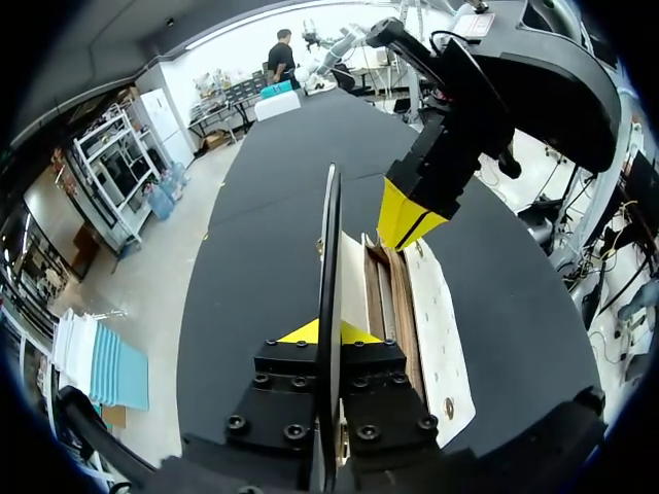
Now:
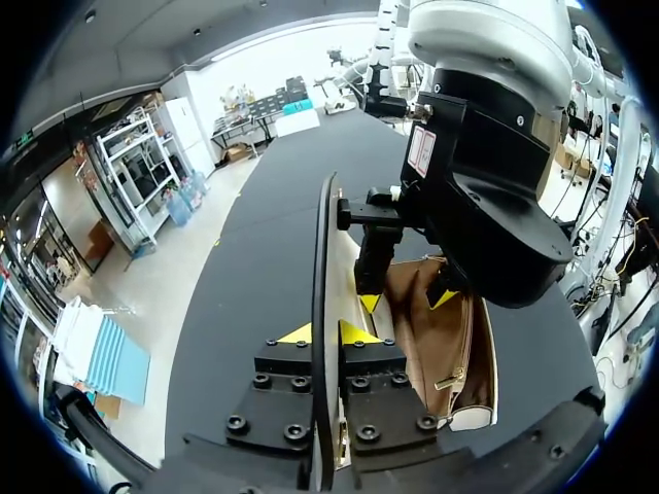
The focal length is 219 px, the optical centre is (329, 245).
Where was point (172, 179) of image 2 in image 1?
[152, 173]
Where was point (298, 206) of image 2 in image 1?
[286, 192]
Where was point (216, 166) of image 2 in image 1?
[195, 155]
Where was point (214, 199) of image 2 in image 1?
[196, 189]
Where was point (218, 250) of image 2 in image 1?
[208, 245]
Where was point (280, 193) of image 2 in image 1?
[266, 180]
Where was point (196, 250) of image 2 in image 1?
[181, 243]
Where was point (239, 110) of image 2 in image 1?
[215, 97]
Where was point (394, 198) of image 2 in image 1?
moved
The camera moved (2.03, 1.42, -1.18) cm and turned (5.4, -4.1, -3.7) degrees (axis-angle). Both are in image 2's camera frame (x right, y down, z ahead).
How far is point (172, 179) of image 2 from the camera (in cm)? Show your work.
Same point in image 1: (152, 173)
Lens distortion: too large to triangulate
Estimated depth ≈ 302.5 cm
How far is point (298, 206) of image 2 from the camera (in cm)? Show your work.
Same point in image 1: (286, 192)
Lens distortion: small
Without the rotation = (286, 192) rotated by (-5.4, 4.1, 3.7) degrees = (305, 212)
Disparity in x = 305 − 298 = 7 px, too small to triangulate
Estimated depth ≈ 57.0 cm
